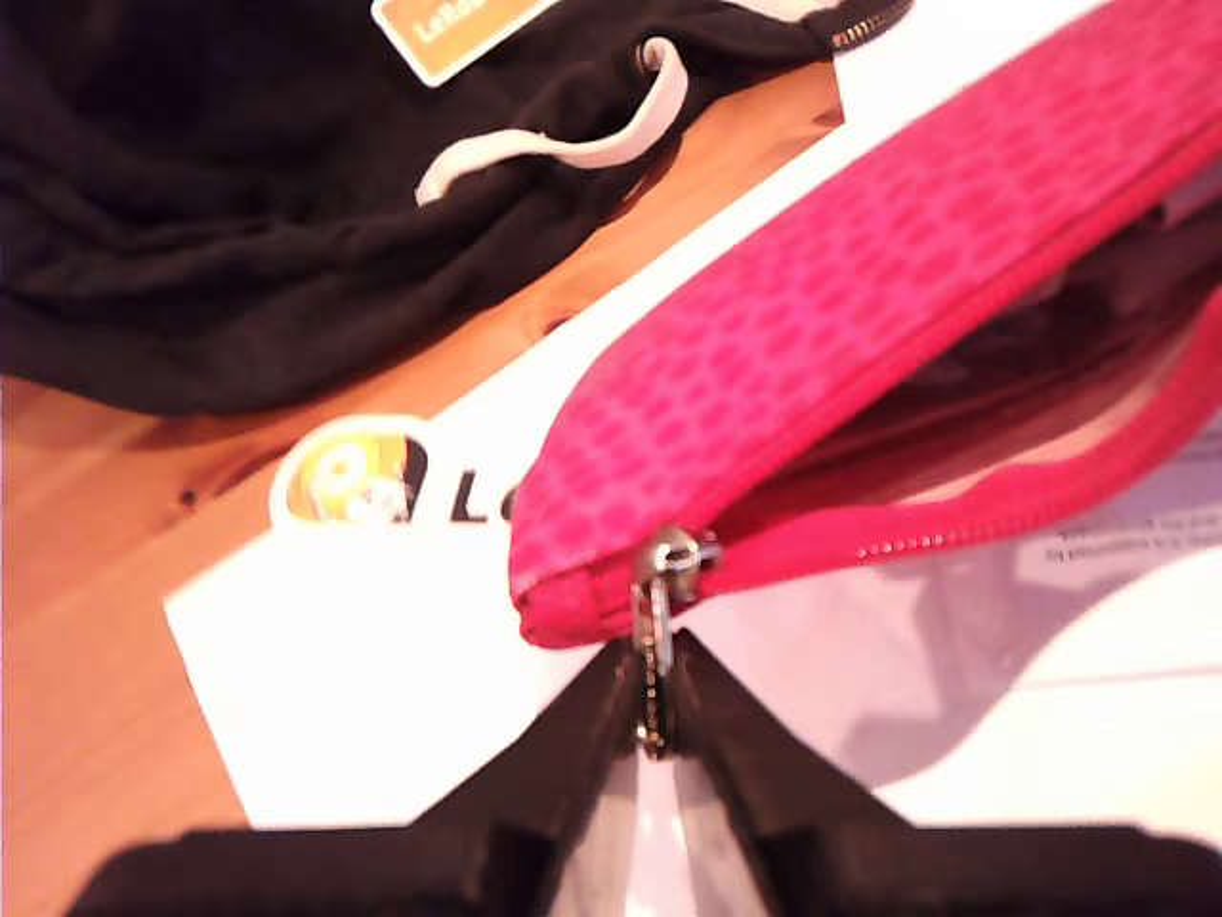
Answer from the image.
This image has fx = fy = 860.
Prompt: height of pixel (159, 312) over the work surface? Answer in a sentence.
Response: Relative to the work surface, the height of pixel (159, 312) is 1.2 inches.

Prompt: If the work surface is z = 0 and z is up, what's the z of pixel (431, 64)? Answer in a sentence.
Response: Measured up from the work surface, pixel (431, 64) is at 0.9 inches.

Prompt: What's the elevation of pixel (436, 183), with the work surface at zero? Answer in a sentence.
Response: Measured up from the work surface, pixel (436, 183) is at 1.0 inches.

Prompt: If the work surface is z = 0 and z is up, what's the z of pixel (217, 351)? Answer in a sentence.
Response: Measured up from the work surface, pixel (217, 351) is at 0.8 inches.

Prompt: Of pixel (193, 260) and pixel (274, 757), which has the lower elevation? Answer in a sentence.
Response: The one that's lower is pixel (274, 757).

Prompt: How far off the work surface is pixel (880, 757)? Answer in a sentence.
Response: Measured up from the work surface, pixel (880, 757) is at 0.0 inches.

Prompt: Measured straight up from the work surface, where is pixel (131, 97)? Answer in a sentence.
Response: Measured up from the work surface, pixel (131, 97) is at 2.4 inches.

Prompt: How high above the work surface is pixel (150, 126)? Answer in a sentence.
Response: Measured up from the work surface, pixel (150, 126) is at 1.9 inches.

